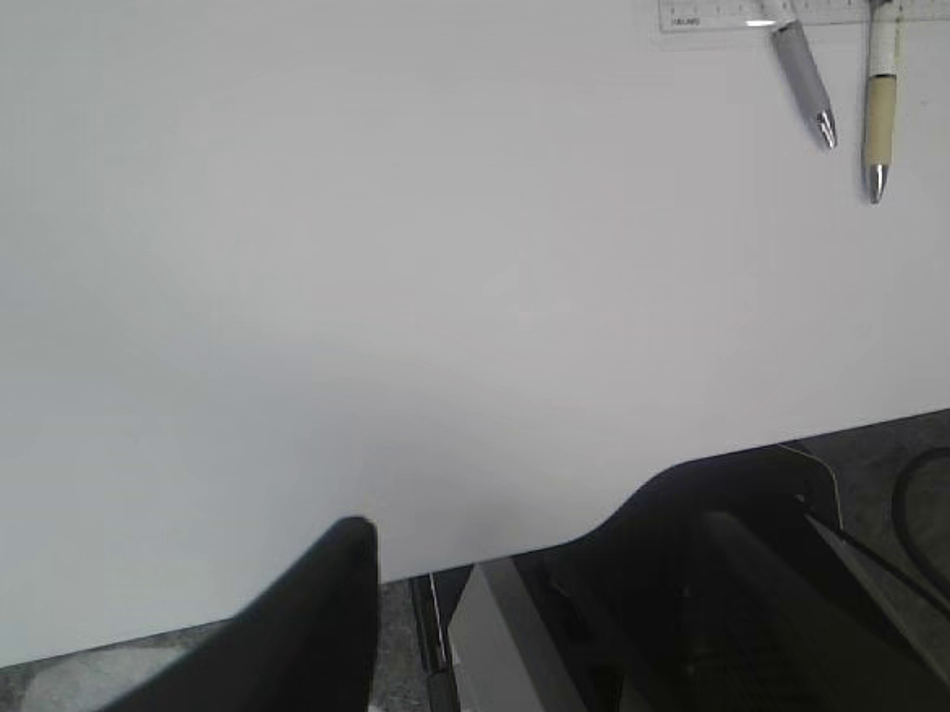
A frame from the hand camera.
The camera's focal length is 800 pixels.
the move, not forward, that aims the claw at the beige pen at column 884, row 44? Answer: Right 15.5 cm and up 7.6 cm.
the depth at the beige pen at column 884, row 44? Answer: 35.2 cm.
